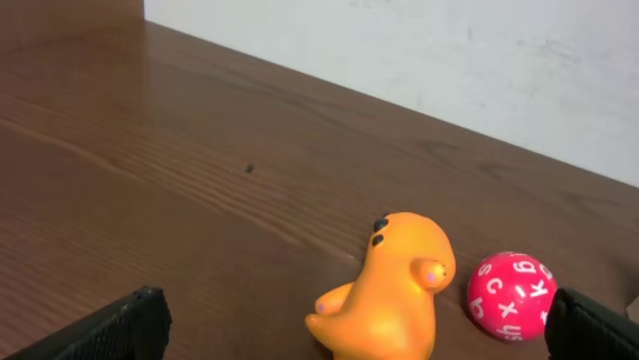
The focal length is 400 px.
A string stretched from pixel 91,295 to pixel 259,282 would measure 0.11 metres.
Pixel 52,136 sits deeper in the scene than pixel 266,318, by 0.12 metres.
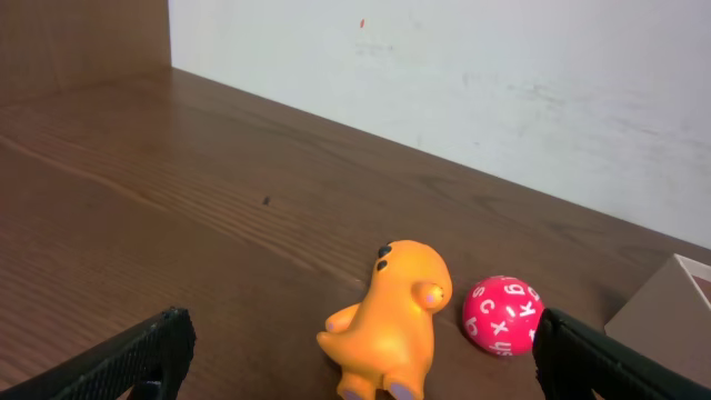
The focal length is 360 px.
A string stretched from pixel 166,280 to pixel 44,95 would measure 0.40 metres.
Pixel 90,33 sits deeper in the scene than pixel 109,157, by 0.11 metres.
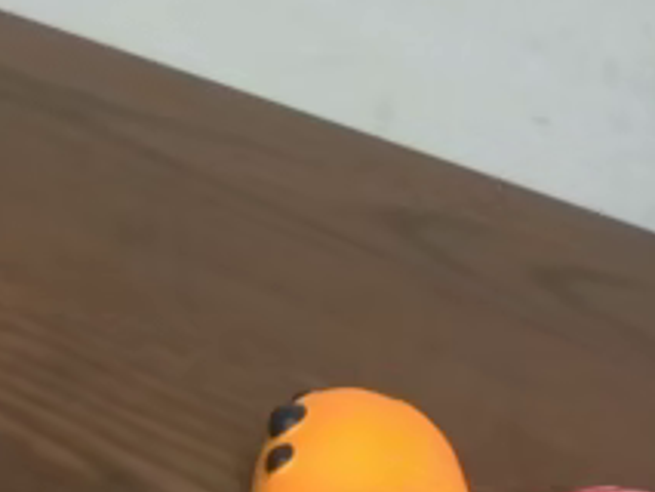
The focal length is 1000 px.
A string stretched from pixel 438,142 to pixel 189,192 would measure 0.18 metres.
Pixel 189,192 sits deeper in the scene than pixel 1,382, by 0.15 metres.
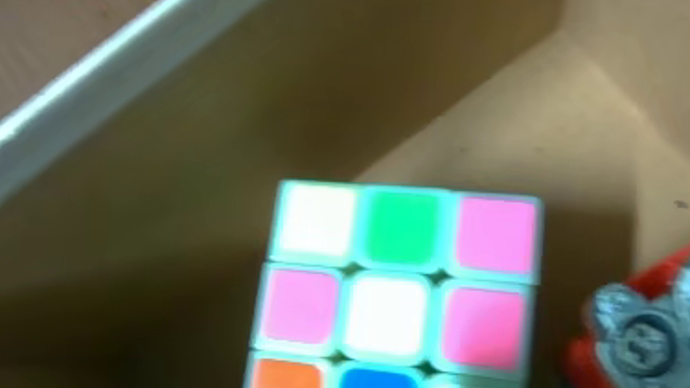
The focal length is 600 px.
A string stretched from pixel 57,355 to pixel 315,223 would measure 0.09 metres.
